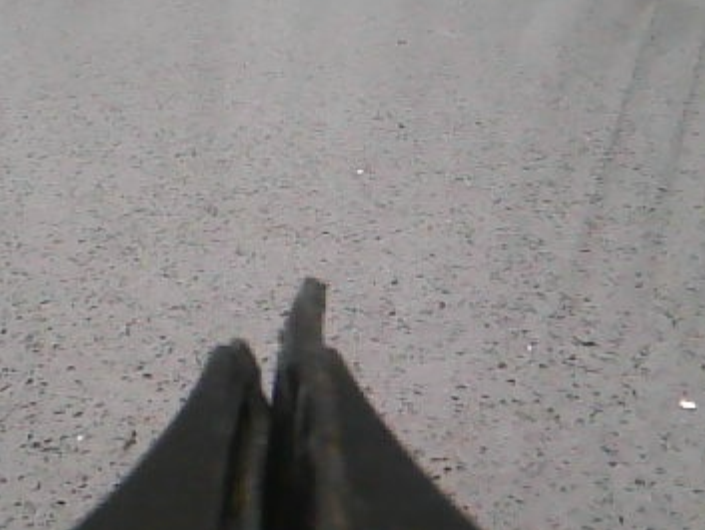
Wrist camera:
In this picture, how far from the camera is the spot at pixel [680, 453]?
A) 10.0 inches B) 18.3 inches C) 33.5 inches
A)
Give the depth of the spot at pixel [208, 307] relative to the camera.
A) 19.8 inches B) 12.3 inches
B)
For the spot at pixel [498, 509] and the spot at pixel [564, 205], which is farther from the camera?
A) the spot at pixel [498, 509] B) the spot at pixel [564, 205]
B)
